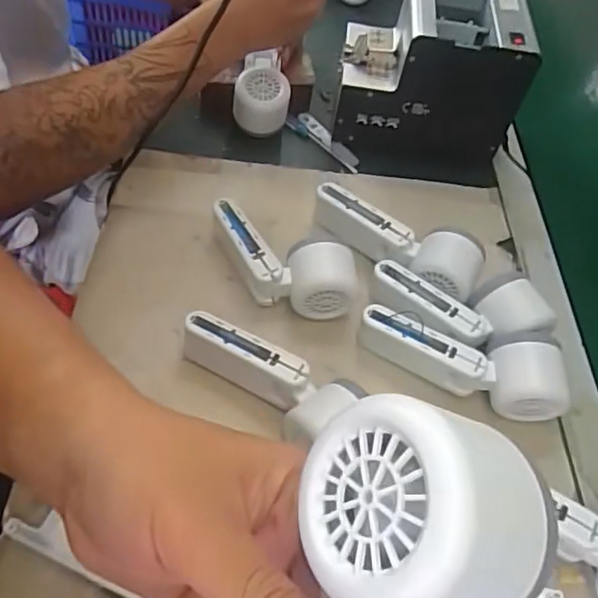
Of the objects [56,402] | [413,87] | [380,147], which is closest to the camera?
[56,402]

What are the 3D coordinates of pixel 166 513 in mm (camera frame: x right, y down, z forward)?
(-43, 69, 191)

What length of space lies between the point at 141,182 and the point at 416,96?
29.5 centimetres

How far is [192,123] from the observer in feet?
2.109

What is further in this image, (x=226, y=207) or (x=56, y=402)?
(x=226, y=207)

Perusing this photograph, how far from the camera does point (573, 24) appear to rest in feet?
5.393

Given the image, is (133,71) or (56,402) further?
(133,71)

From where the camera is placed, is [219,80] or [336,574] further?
[219,80]

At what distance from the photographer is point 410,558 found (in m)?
0.147

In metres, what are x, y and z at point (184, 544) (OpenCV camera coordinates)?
(-0.036, 0.075, 0.184)

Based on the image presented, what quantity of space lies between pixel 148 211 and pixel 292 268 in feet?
0.554

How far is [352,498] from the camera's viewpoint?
166 mm

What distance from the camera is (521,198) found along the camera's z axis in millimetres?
628

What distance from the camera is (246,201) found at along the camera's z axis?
0.579 m

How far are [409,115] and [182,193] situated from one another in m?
0.253

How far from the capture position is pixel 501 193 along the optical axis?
63.8cm

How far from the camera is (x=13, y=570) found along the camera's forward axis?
0.367 meters

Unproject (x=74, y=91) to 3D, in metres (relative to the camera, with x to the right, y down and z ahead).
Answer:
(-0.188, -0.173, 0.467)

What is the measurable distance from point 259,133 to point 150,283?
0.726ft

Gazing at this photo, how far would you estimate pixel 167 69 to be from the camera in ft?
1.641

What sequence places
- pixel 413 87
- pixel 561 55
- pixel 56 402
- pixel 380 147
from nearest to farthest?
1. pixel 56 402
2. pixel 413 87
3. pixel 380 147
4. pixel 561 55

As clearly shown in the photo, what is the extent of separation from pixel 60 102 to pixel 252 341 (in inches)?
9.78

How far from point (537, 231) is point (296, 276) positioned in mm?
283
